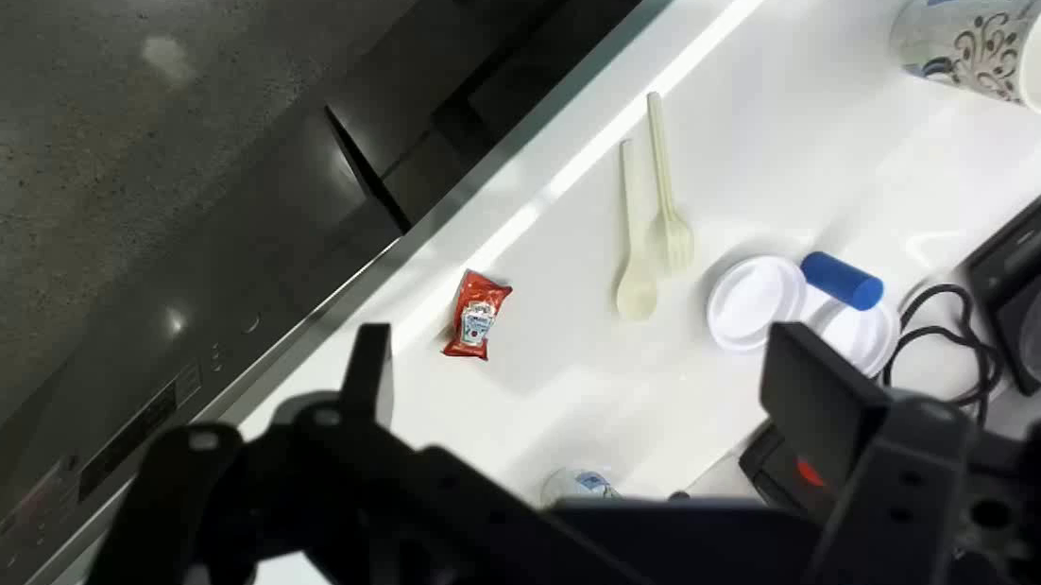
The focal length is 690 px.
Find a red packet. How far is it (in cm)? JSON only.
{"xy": [478, 316], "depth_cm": 51.8}
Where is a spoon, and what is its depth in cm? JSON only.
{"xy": [637, 272], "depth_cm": 54.7}
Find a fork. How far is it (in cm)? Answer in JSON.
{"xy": [674, 231], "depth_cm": 53.8}
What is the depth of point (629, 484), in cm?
63.5
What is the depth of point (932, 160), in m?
0.596
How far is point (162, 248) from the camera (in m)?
1.292
